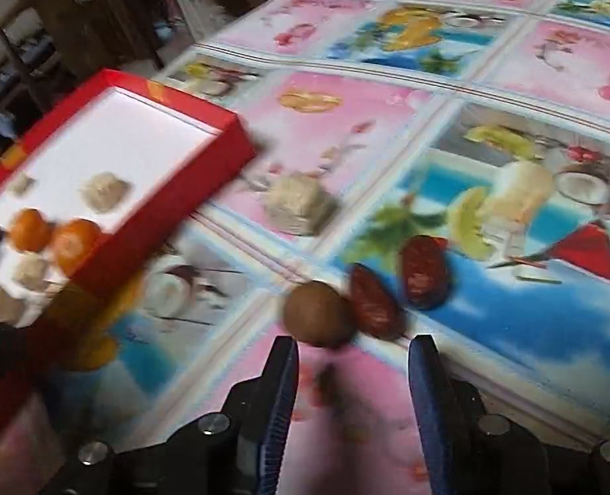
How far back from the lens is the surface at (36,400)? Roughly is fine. Roughly 18 centimetres.
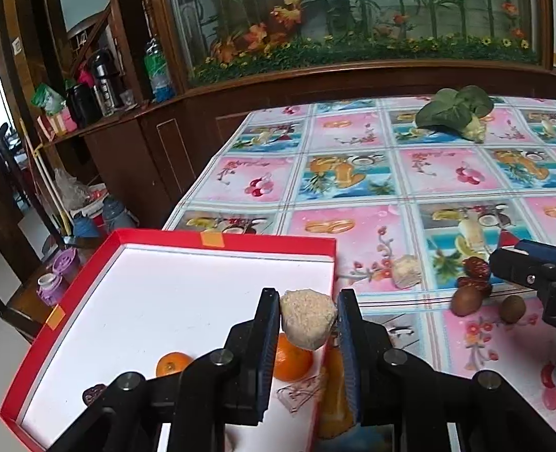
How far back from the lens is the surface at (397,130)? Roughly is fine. Roughly 51 centimetres.
